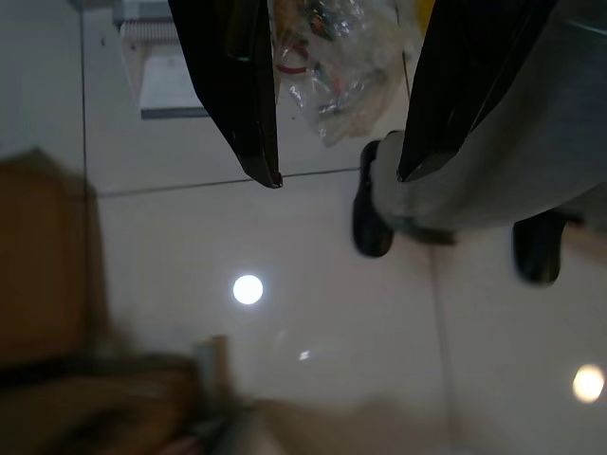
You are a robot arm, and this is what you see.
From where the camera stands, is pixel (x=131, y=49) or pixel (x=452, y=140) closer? pixel (x=452, y=140)
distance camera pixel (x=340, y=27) 523 mm
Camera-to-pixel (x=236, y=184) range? 590 mm
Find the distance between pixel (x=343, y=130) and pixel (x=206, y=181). 226 mm
